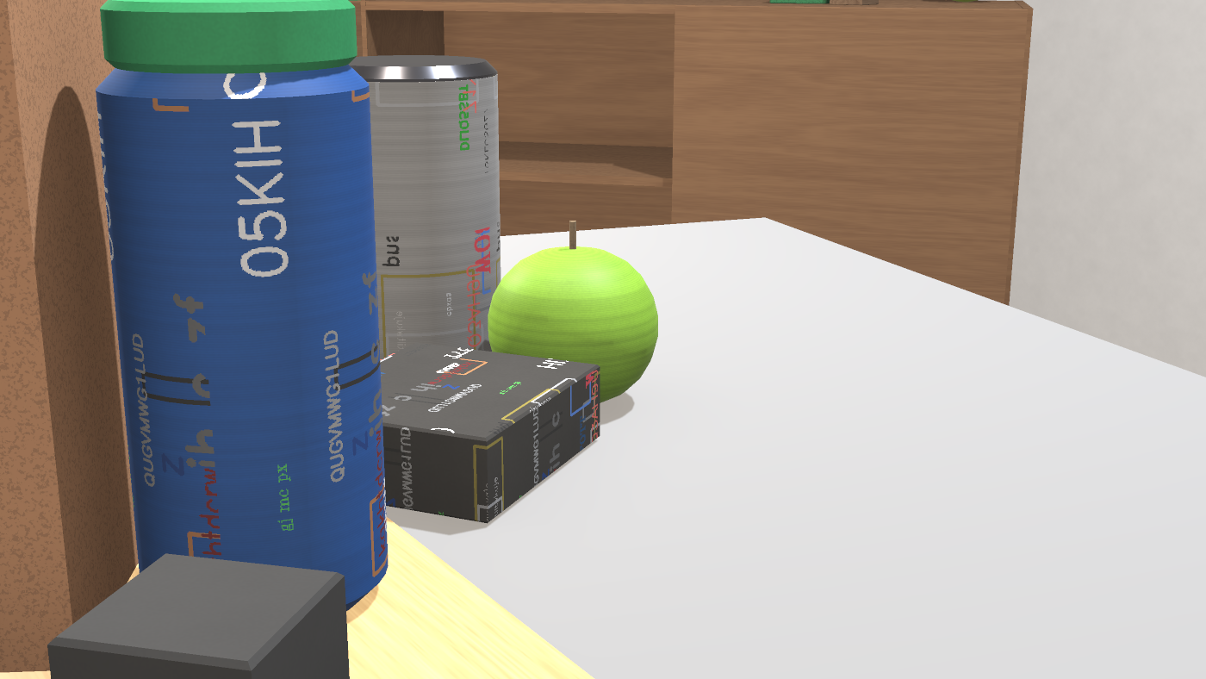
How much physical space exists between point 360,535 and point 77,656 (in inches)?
3.89

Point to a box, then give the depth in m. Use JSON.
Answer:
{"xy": [480, 426], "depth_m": 0.413}

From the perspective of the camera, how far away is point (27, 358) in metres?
0.306

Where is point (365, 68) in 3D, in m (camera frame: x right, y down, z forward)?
(-0.083, -0.095, 0.496)

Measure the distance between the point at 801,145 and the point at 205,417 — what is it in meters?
1.328

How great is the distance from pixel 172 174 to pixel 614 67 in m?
1.635

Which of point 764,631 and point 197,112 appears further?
point 764,631

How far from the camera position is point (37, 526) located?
31.6 centimetres

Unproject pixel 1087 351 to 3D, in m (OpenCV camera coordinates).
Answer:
(0.204, 0.005, 0.594)

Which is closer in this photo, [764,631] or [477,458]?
[764,631]

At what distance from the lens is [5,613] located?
32.1cm

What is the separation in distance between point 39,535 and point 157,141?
0.092 meters

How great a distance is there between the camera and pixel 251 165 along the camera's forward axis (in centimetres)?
30.8

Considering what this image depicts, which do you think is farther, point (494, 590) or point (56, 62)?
point (494, 590)

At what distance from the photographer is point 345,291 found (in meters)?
0.329

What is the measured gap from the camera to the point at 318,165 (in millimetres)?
316

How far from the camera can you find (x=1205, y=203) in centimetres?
295.9

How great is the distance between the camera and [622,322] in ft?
1.617
